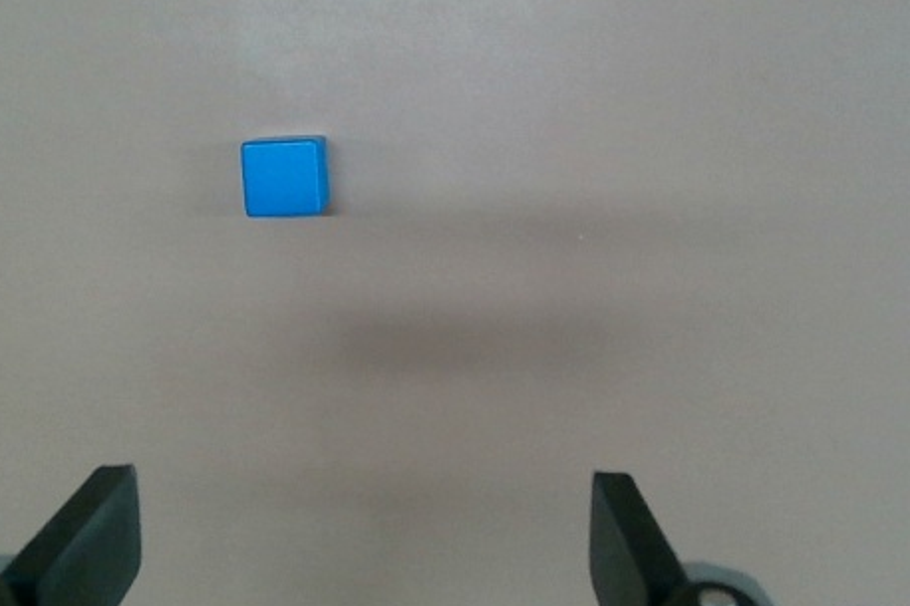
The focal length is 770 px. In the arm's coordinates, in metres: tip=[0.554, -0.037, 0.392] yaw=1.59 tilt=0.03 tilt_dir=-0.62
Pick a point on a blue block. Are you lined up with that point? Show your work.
Blue block: pixel (283, 169)
Spot straight below the gripper: (410, 216)
Error right in the picture: about -0.082 m
Error up in the picture: about 0.039 m
Picture right, in the arm's axes = (cos(yaw), sin(yaw)) = (cos(1.59), sin(1.59)) = (-0.019, 1.000)
Picture up, in the arm's axes = (-sin(yaw), cos(yaw)) = (-1.000, -0.019)
Move = error right * picture right + error up * picture up = -0.082 * (-0.019, 1.000) + 0.039 * (-1.000, -0.019) = (-0.037, -0.083) m
New position = tip + move = (0.554, -0.037) + (-0.037, -0.083) = (0.517, -0.120) m
Length of the move = sqrt((-0.037)^2 + (-0.083)^2) = 0.091 m
Lined up (within 0.02 m)? 0.091 >= 0.02, so no
